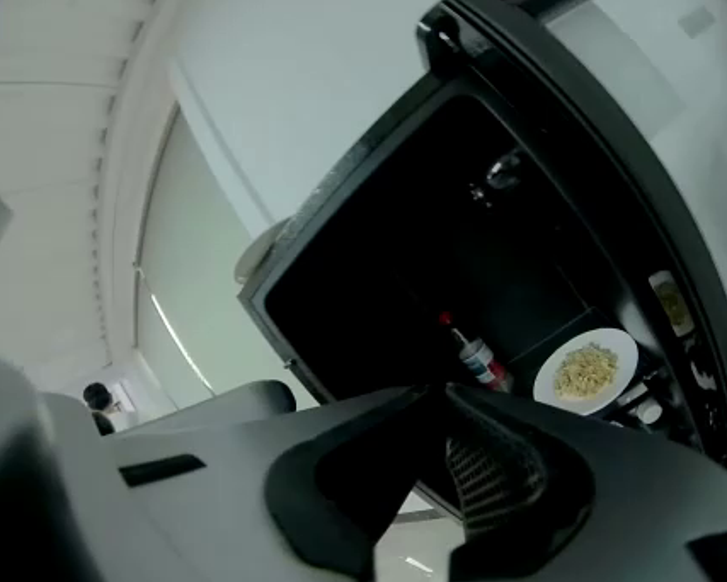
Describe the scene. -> A gripper with dark fingers is above a black surface with a raised edge, in a pale room seen at a tilt. On the surface are a white plate of pale yellow food, a red-topped container with a label, and a few other small items. The dark top of someone's head shows in the background at the left.
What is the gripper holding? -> The gripper doesn't appear to be holding anything.
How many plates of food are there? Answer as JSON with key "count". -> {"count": 1}
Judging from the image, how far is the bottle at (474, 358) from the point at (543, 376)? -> about 169 mm
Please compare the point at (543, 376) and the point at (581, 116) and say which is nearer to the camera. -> the point at (581, 116)
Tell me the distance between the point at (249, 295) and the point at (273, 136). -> about 592 mm
